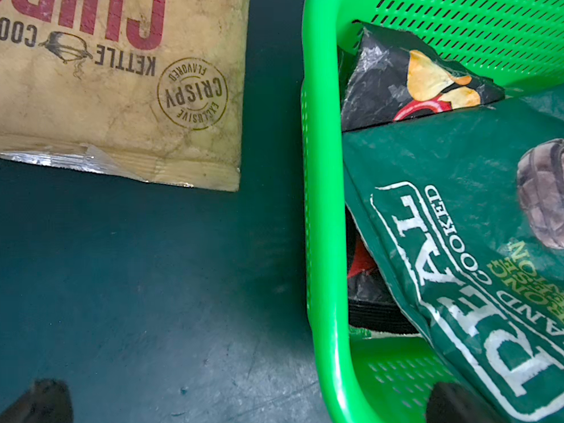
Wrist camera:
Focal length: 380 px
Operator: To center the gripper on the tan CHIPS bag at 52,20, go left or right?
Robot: left
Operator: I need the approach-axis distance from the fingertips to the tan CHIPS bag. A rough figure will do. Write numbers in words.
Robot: eighteen centimetres
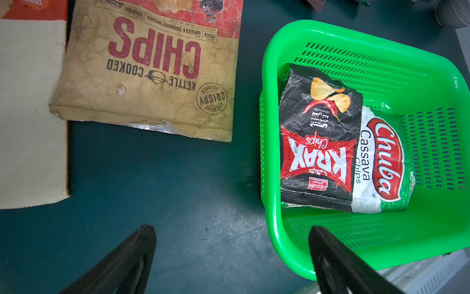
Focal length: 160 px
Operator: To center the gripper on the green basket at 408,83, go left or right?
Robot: right
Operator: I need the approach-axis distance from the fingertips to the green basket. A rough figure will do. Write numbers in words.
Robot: twenty-one centimetres
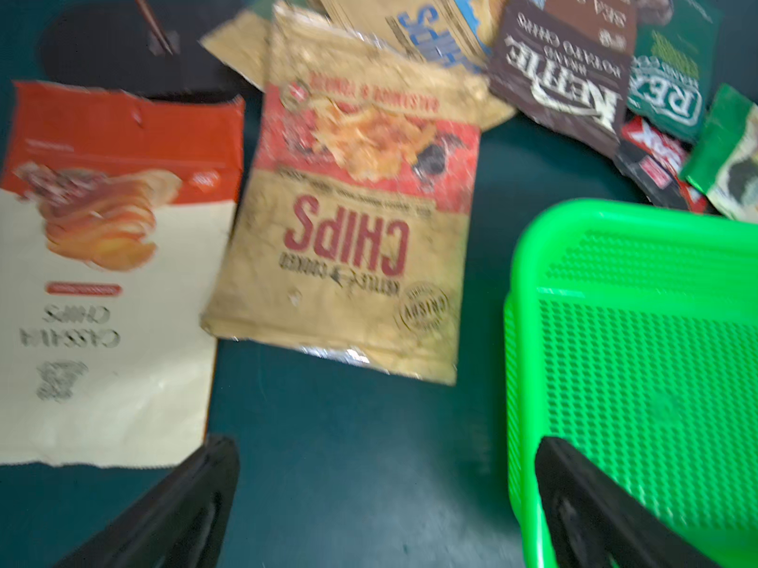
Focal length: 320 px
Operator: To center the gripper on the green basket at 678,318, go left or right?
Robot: right
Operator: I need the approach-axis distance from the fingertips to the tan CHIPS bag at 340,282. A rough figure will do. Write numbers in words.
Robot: eighteen centimetres
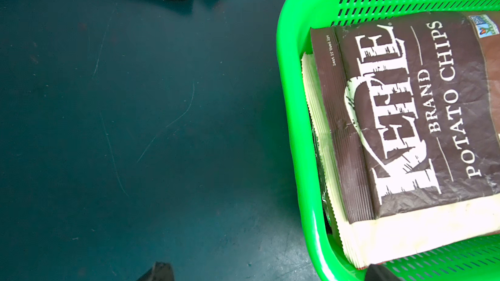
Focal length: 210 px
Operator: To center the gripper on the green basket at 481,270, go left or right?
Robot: right
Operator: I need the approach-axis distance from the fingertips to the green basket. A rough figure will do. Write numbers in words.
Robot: five centimetres
